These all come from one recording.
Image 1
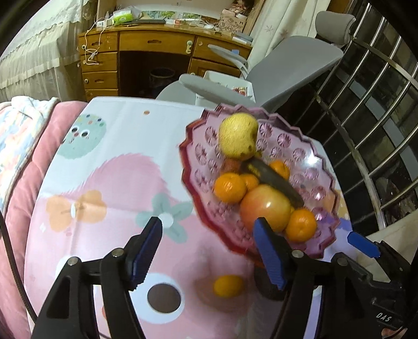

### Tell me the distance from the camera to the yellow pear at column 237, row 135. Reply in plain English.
About 8.7in.

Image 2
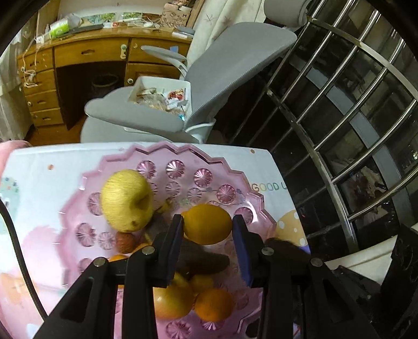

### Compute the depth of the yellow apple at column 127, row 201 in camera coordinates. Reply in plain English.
It's 5.9in away.

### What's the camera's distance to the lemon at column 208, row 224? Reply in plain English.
The lemon at column 208, row 224 sits about 4.3in away.

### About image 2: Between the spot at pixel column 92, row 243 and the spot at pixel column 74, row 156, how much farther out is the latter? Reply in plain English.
By about 3.4in.

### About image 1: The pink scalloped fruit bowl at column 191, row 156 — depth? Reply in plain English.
Depth: 7.6in.

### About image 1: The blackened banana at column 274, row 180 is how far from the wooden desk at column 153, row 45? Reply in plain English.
It's about 41.5in.

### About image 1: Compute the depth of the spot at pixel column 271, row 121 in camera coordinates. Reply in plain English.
11.9in, roughly.

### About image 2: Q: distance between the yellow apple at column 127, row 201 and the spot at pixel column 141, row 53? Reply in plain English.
Approximately 35.9in.

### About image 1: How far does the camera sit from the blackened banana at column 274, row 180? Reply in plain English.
About 8.8in.

